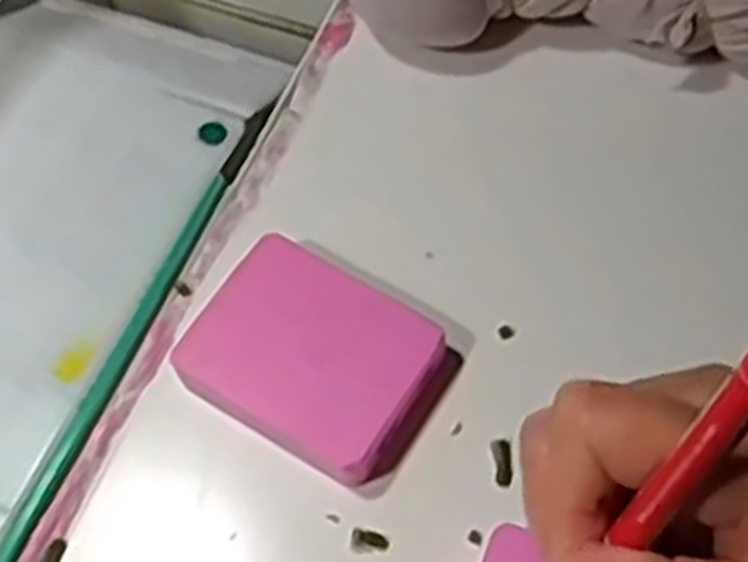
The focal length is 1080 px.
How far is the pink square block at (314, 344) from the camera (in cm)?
33.2
